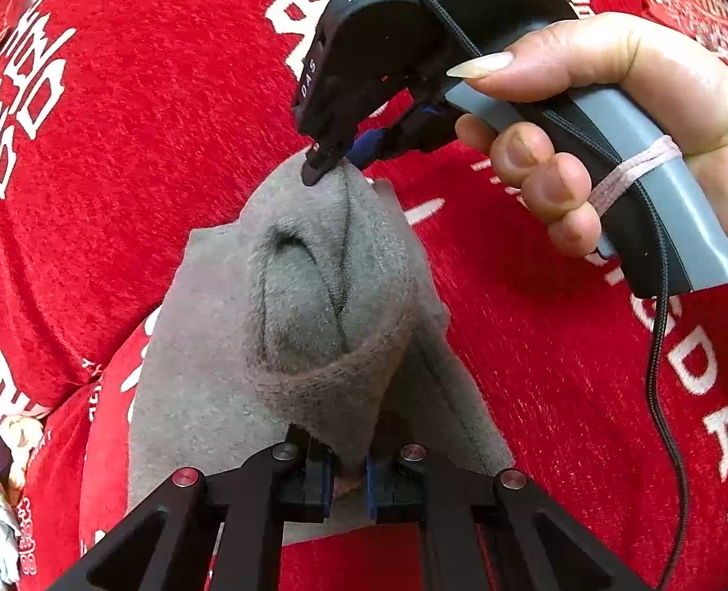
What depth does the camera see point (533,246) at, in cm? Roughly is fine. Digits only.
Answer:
17
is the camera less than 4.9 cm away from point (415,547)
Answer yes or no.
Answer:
No
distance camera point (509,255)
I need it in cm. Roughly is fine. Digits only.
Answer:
18
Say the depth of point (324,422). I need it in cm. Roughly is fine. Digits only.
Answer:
8
